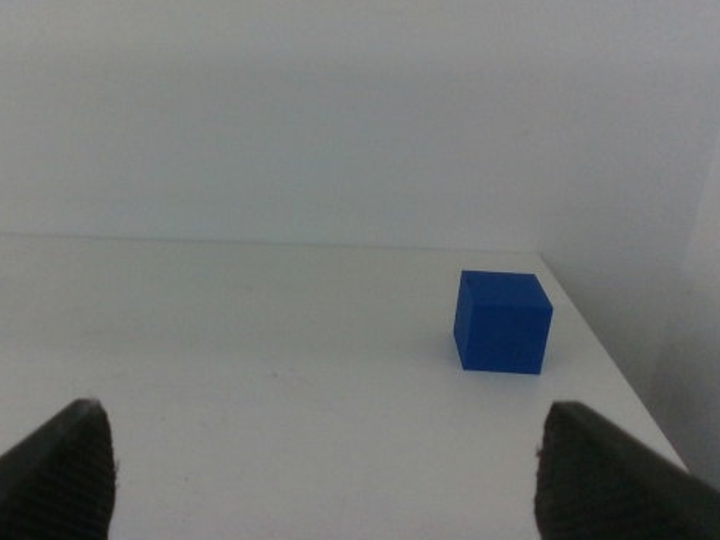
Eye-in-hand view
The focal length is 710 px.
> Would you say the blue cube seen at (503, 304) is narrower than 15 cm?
Yes
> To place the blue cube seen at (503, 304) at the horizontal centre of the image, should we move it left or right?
Left
